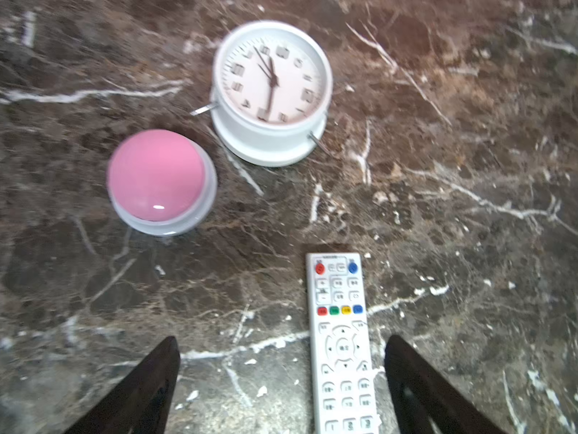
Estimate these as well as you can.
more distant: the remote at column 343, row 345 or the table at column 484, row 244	the table
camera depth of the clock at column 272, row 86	0.208 metres
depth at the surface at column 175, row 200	0.187 metres
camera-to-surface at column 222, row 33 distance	0.260 metres
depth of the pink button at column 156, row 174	0.186 metres
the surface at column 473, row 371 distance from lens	0.241 metres
